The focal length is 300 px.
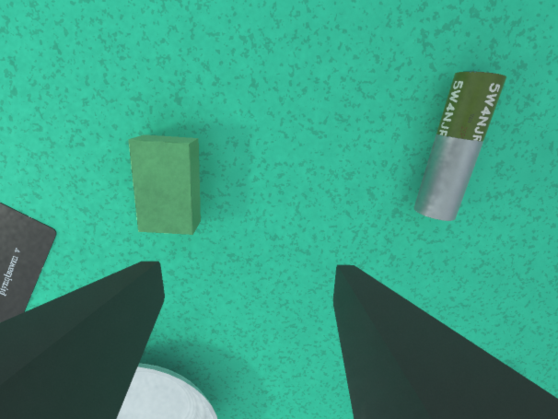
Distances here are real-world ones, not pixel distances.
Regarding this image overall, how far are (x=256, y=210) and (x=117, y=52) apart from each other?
4.10 inches

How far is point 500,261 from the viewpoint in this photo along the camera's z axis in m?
0.189

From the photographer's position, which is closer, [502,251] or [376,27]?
[376,27]

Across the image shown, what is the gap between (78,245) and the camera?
7.06 inches

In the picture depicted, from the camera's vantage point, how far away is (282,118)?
6.13 inches

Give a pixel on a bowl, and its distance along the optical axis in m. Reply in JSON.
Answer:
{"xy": [164, 403], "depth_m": 0.222}

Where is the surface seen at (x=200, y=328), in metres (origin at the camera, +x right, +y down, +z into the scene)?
(-0.054, 0.081, 0.203)

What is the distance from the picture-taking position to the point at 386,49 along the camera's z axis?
0.146 meters

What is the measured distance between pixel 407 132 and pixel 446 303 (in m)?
0.118

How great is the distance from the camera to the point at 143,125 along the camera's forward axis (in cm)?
15.6

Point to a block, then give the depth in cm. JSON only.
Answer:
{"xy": [166, 183], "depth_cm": 14.8}

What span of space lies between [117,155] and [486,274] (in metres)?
0.233

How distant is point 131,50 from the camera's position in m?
0.143

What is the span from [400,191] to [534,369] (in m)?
0.182

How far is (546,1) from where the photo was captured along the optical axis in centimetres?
14.0

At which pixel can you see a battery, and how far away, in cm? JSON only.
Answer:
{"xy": [458, 143], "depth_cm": 14.3}

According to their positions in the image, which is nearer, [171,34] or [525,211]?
[171,34]

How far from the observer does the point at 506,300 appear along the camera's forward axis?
0.200 meters

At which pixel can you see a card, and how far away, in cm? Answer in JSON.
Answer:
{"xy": [10, 258], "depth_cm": 18.1}

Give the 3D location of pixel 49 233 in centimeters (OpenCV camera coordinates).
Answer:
(-13.6, 1.4, 17.5)
